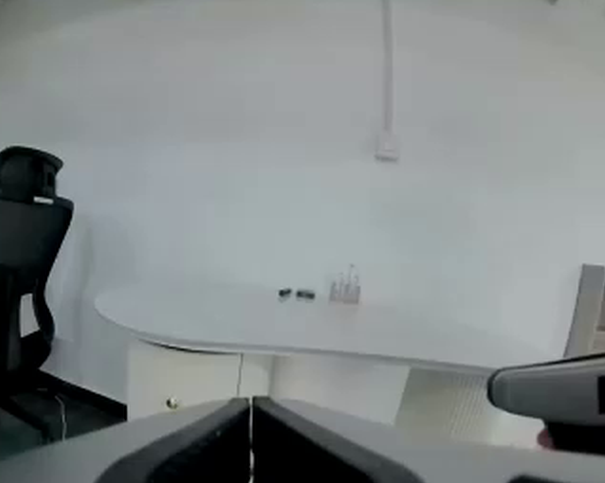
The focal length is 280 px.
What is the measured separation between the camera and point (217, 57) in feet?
3.40

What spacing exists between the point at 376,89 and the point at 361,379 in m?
1.09

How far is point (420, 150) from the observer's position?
1.04 m

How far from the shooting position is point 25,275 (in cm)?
72.4

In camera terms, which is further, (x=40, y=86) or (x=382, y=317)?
(x=40, y=86)

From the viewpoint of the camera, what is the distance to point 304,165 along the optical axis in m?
1.03

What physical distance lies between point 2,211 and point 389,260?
128.4cm

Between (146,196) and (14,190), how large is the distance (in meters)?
0.49

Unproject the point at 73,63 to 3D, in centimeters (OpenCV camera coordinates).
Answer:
(-108.9, -93.2, 101.8)

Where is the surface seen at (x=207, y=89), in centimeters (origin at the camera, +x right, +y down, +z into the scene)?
(-35.7, -61.5, 103.0)

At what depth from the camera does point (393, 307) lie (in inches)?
40.16

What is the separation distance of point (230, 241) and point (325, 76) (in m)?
0.73

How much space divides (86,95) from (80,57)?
254 millimetres

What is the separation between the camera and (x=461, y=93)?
3.458 feet

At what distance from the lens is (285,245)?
1.02m

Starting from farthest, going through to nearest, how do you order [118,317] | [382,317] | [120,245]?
[120,245] → [382,317] → [118,317]

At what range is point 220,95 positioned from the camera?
1.03 m

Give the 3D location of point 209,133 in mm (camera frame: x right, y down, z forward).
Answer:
(-345, -423, 1026)

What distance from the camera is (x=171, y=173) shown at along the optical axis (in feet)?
3.34

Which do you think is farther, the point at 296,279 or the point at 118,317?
the point at 296,279

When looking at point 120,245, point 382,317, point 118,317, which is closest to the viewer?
point 118,317

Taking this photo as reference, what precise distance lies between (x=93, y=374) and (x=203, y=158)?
3.542ft

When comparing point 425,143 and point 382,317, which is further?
point 425,143
